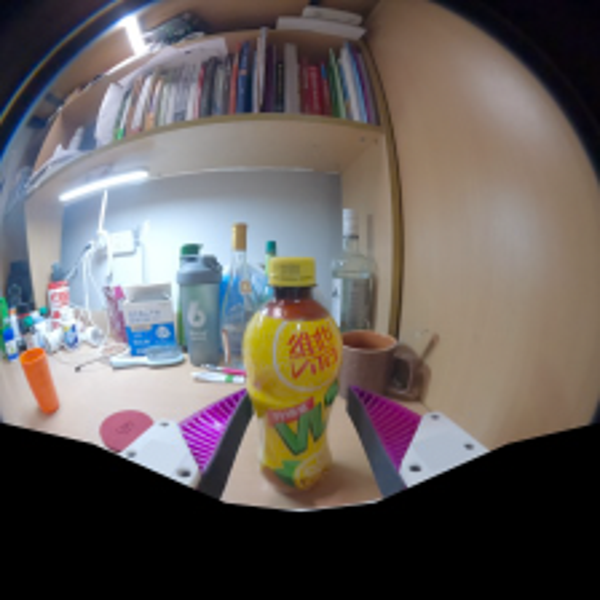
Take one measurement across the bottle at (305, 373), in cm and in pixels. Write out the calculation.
Physical span: about 5.6 cm
Endpoints: (247, 373), (338, 373)
Span in the image = 338 - 247 = 91 px
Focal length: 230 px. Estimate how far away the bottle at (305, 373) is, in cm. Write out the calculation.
Depth = focal length * physical span / span in the image = 230 * 5.6 / 91 = 14.2 cm
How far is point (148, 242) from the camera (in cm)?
64.8
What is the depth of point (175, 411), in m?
0.280
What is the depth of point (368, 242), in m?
0.469
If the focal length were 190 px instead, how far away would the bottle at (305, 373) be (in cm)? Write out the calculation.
Depth = focal length * physical span / span in the image = 190 * 5.6 / 91 = 11.7 cm
